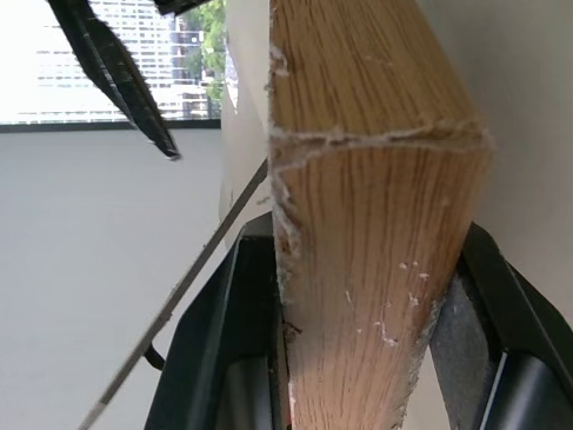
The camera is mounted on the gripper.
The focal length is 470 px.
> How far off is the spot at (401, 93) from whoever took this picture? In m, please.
It's about 0.065 metres away.
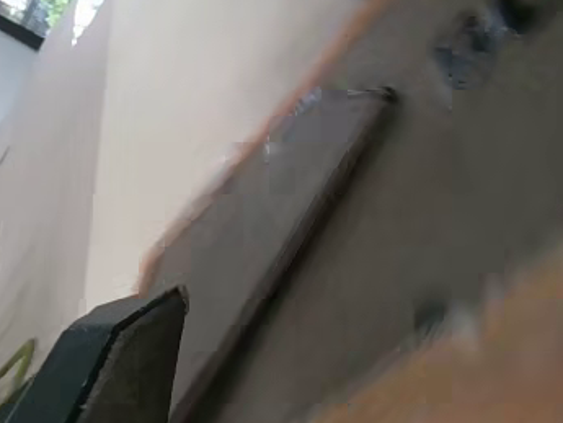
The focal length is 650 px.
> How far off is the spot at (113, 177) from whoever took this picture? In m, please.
It's about 0.360 metres away.
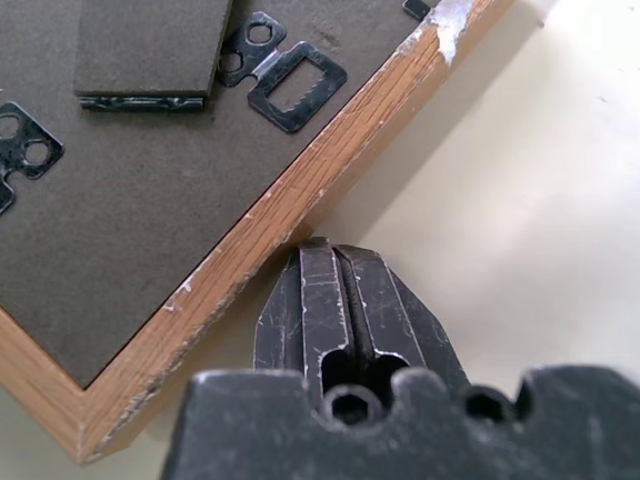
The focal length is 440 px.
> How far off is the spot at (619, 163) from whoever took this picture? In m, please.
It's about 0.121 metres away.
